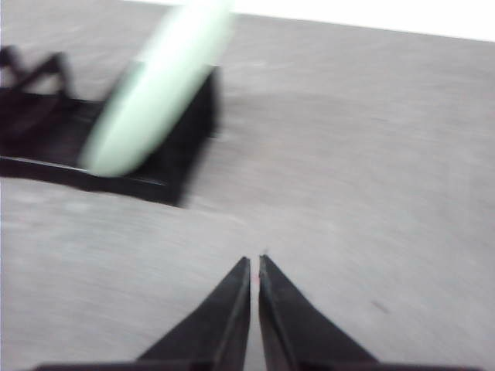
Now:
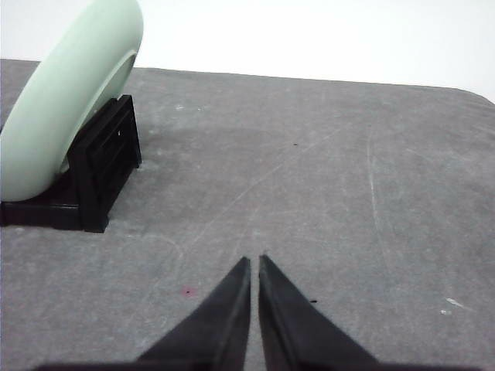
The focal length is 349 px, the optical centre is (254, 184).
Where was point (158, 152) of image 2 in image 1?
[238, 120]
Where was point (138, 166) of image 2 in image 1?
[218, 136]
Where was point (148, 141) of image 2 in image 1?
[229, 106]
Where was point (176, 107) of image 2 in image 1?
[258, 64]
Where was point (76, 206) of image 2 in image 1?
[164, 183]
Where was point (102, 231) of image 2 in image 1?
[183, 206]
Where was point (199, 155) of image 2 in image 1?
[275, 127]
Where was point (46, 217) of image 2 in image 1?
[134, 188]
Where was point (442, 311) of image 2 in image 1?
out of view
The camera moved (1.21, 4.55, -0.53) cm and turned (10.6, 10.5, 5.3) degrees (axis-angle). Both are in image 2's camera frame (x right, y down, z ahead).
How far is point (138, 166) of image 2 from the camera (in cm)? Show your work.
Same point in image 1: (218, 136)
Lens distortion: small
Without the rotation = (218, 136) rotated by (-10.6, -10.5, -5.3) degrees = (150, 207)
Disparity in y = 207 - 166 = 41 px
Pixels from centre = 207 - 184 = 23 px
Depth = (focal length * move down - pixels from centre * move ahead) / disparity = (349 * 4.55 - 23 * (-0.53)) / 41 = (1587.95 - (-12.19)) / 41 = 1600.14 / 41 = 39.0 cm
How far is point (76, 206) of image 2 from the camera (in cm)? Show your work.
Same point in image 1: (164, 183)
Lens distortion: small
Without the rotation = (164, 183) rotated by (-10.6, -10.5, -5.3) degrees = (92, 263)
Disparity in y = 263 - 206 = 57 px
Pixels from centre = 263 - 184 = 79 px
Depth = (focal length * move down - pixels from centre * move ahead) / disparity = (349 * 4.55 - 79 * (-0.53)) / 57 = (1587.95 - (-41.87)) / 57 = 1629.82 / 57 = 28.6 cm
